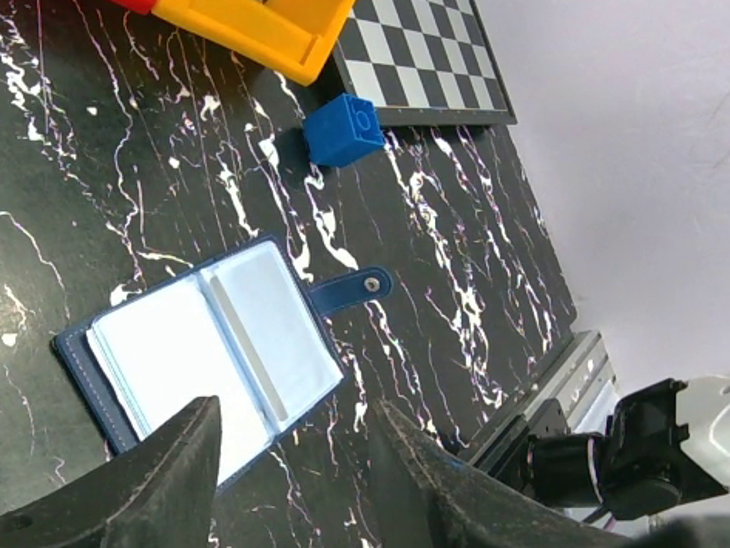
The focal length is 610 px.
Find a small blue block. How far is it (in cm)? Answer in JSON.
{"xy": [344, 127], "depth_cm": 38.7}
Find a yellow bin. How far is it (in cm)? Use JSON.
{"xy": [289, 33], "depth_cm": 35.6}
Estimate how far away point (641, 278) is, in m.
0.687
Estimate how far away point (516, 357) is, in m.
0.578
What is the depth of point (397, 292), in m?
0.454
